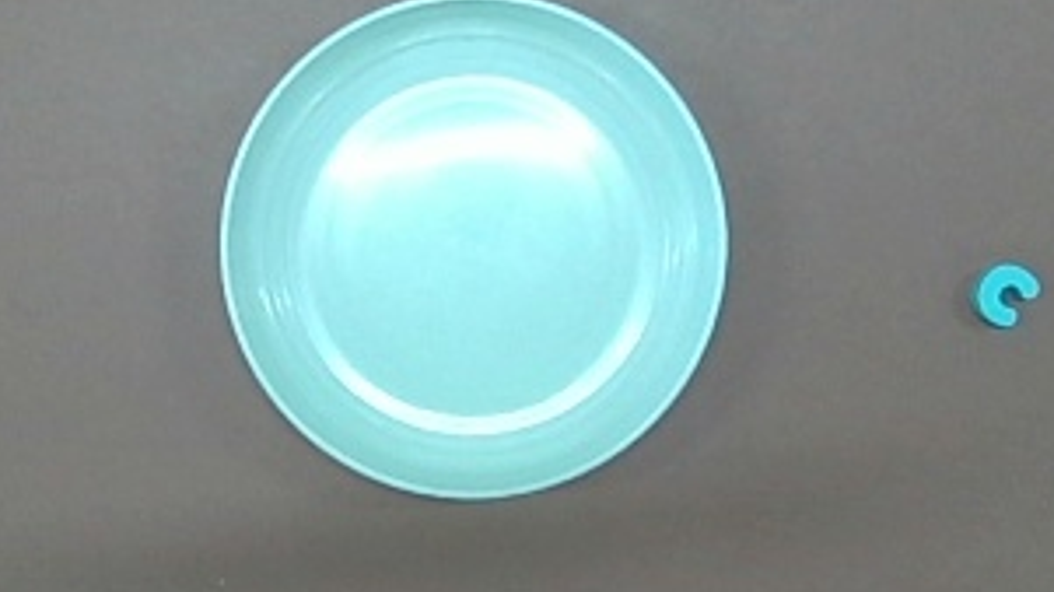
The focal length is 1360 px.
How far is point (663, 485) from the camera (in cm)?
56.3
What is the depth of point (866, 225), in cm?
55.2
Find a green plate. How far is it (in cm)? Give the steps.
Position in the image: (470, 239)
Edges: (222, 245), (726, 245)
Size in pixels = 726 − 222 = 504 px
True size ≈ 19.8 cm
Distance = focal length × true size ÷ size in pixels = 1360 × 19.8 ÷ 504 = 53.4 cm
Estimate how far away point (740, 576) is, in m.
0.565
